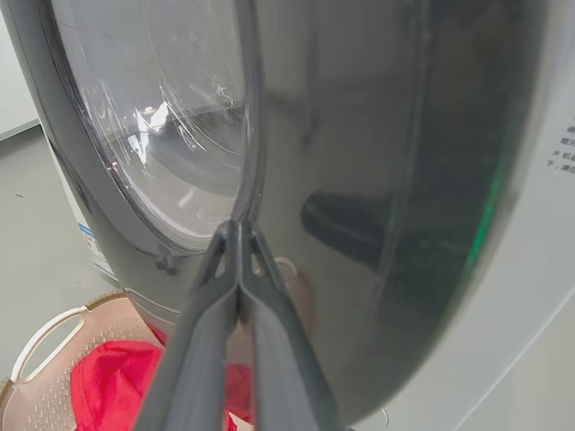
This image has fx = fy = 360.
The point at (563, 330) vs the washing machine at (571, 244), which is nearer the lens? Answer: washing machine at (571, 244)
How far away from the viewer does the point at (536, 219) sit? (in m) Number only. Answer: 0.225
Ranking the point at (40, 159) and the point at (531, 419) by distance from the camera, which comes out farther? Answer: point at (40, 159)
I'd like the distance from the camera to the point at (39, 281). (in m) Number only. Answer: 0.618
